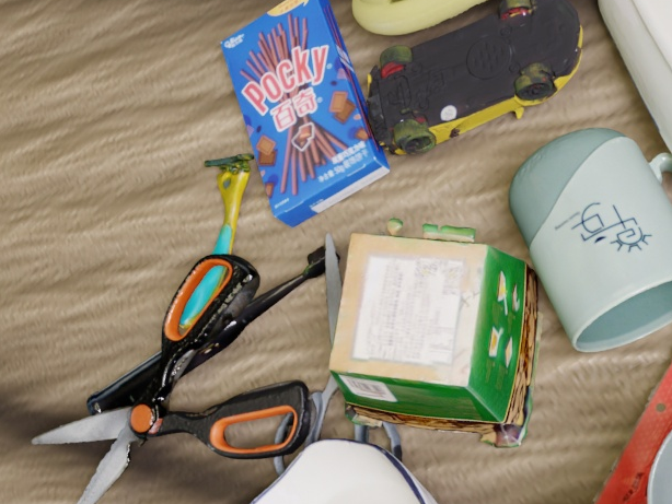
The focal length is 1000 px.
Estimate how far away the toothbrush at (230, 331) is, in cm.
70.1
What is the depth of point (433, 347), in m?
0.52
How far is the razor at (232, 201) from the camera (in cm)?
71.5
